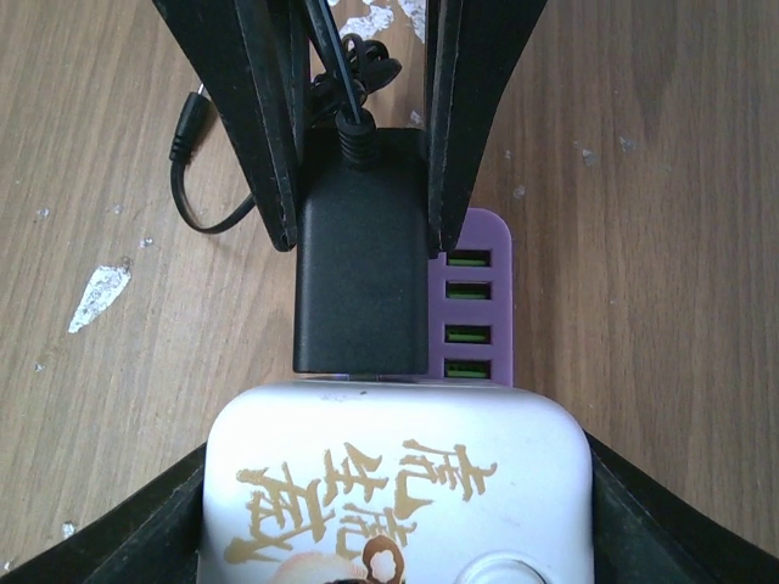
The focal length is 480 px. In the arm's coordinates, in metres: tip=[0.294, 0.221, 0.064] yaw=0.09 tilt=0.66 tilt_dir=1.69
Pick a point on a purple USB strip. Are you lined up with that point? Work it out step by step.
Purple USB strip: pixel (485, 231)
Where the gripper would land, going straight down: (393, 457)
Gap right in the picture ~ 0.026 m
Gap up in the picture ~ 0.058 m
Picture right, in the arm's axes = (cos(yaw), sin(yaw)) = (cos(0.09), sin(0.09)) = (0.996, 0.090)
Picture up, in the arm's axes = (-sin(yaw), cos(yaw)) = (-0.090, 0.996)
Move = gap right * picture right + gap up * picture up = 0.026 * (0.996, 0.090) + 0.058 * (-0.090, 0.996) = (0.021, 0.060) m
Goal = tip + move = (0.294, 0.221) + (0.021, 0.060) = (0.315, 0.281) m
Distance to move = sqrt(0.021**2 + 0.060**2) = 0.064 m
Lined up (within 0.02 m)? 0.064 >= 0.02, so no
